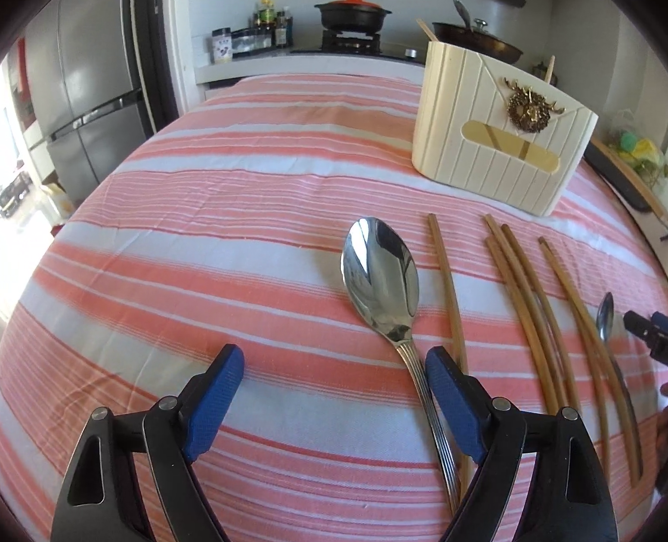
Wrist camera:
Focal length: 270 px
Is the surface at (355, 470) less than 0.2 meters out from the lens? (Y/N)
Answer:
Y
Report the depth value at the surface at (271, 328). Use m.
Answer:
0.125 meters
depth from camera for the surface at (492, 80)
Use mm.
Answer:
131 millimeters
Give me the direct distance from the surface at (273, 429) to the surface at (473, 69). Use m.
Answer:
0.251 meters
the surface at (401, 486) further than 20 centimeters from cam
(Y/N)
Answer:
N
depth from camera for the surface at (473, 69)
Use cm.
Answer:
13.1 centimeters
